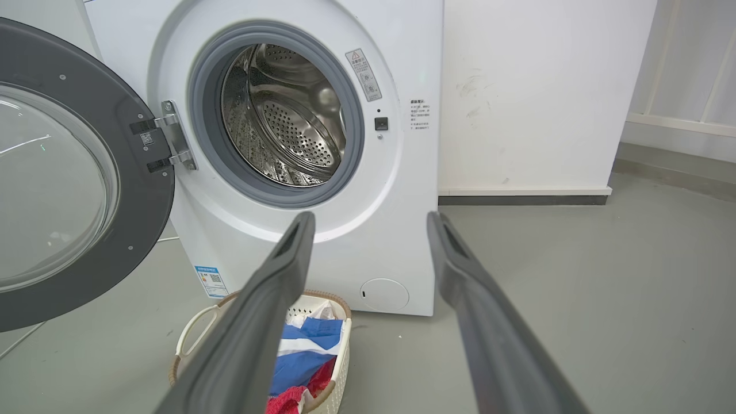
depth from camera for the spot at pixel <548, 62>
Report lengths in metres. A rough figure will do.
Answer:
0.88
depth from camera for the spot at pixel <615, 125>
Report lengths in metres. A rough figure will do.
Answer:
0.93
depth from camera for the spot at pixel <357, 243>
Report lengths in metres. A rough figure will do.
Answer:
0.60
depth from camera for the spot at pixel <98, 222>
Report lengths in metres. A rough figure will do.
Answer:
0.48
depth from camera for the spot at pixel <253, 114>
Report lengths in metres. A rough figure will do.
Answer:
0.91
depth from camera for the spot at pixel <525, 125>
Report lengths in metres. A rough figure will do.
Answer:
0.98
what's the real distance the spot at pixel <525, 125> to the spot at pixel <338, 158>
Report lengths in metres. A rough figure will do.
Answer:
0.66
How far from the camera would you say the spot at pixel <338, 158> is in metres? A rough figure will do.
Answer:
0.93
